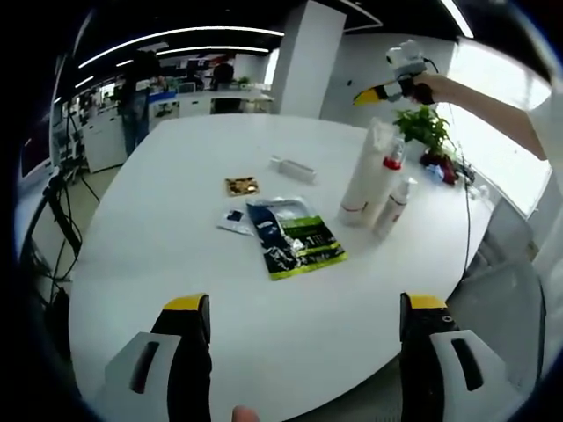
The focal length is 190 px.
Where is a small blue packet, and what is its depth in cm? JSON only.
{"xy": [234, 220], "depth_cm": 27.7}
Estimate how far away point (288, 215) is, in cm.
30.9
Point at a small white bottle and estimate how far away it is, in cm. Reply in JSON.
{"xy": [395, 207], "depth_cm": 26.8}
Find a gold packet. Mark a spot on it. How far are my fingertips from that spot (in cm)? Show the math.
Where the fingertips would meet: at (295, 288), depth ≈ 12.4 cm
Gold packet: at (241, 185), depth ≈ 35.5 cm
Forward = object depth − fingertip depth = 35.5 − 12.4 = 23.1 cm
Right of the fingertips ≈ -11.3 cm
Down from the fingertips ≈ -11.2 cm
Distance = √(forward² + right² + down²) = √(23.1² + (-11.3)² + (-11.2)²) = 28.0 cm
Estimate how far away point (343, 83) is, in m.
2.641
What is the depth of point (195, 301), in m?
0.086
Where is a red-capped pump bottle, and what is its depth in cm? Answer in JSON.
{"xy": [386, 180], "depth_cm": 28.0}
